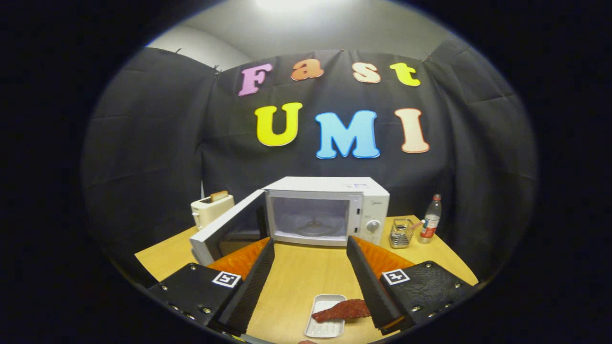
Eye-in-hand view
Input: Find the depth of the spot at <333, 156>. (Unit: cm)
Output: 84.8 cm.
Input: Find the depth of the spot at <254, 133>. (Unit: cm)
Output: 90.1 cm.
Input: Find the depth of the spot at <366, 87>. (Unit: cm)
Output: 74.2 cm.
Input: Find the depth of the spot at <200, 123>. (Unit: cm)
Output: 85.7 cm.
